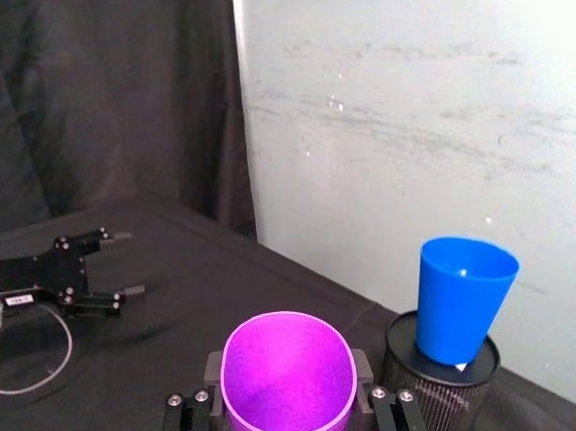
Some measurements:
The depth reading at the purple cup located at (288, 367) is 6.7 inches.
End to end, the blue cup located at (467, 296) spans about 3.8 inches.
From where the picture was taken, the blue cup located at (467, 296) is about 10.0 inches away.
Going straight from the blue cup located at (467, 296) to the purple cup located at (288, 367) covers 6.0 inches.
